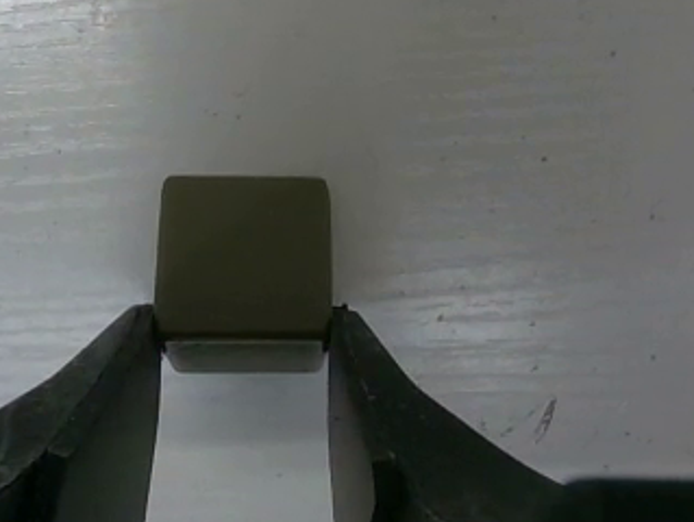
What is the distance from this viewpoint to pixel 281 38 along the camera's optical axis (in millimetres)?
135

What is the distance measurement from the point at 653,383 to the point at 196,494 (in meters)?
0.09

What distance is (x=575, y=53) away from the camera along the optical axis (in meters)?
0.14

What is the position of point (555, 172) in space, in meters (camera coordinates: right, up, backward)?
(0.035, 0.015, -0.149)

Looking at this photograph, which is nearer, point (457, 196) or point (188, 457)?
point (457, 196)

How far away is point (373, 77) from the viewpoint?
139 mm

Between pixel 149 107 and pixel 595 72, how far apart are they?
73mm

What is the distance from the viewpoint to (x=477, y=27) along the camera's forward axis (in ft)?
0.45

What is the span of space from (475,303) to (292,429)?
44 mm

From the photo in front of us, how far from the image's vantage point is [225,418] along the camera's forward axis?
0.17 metres

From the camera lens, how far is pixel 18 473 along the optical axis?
0.07m

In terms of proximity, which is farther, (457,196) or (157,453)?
(157,453)

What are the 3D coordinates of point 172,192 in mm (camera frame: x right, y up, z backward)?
(-29, 12, -141)

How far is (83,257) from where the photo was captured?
149 millimetres

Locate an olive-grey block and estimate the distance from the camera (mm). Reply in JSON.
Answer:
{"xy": [244, 257], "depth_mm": 142}

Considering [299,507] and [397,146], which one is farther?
[299,507]

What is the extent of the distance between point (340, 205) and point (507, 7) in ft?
0.14

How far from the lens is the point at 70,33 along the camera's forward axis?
13.1cm
